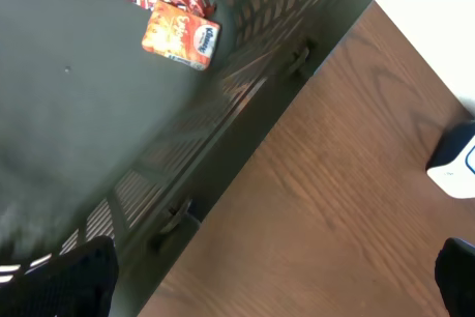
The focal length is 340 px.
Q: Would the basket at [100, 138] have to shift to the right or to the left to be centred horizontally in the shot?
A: Right.
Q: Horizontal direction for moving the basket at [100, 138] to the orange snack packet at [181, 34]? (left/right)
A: Right.
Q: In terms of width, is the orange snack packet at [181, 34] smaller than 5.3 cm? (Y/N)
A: N.
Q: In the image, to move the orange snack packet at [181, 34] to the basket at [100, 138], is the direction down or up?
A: Down.
